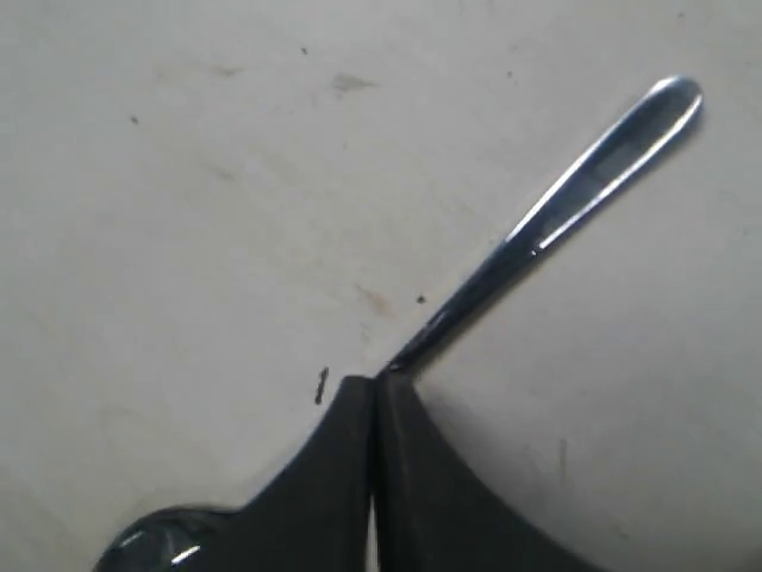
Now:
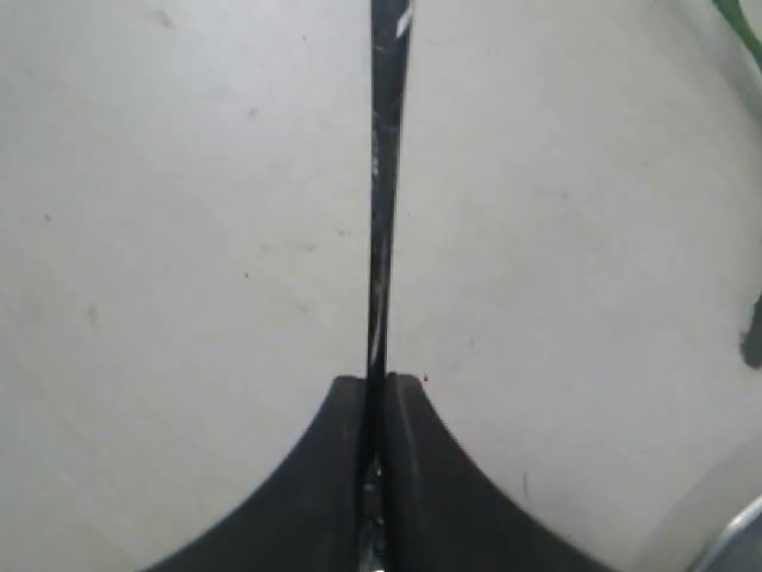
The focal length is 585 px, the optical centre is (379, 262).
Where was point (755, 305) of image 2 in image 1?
out of view
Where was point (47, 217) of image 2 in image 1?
out of view
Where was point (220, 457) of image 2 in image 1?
[144, 382]
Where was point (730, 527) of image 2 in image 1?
out of view
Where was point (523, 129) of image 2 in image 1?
out of view
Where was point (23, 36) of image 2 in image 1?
out of view
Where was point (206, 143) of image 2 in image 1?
out of view
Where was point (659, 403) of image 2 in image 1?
out of view
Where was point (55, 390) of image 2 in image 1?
out of view
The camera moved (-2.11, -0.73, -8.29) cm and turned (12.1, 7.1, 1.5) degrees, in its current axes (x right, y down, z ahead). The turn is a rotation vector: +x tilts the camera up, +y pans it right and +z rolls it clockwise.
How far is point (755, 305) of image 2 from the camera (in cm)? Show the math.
Same point in image 1: out of view, so can't triangulate
Estimated depth ≈ 20.3 cm
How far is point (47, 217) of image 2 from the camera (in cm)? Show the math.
Same point in image 1: out of view, so can't triangulate
Estimated depth ≈ 23.0 cm
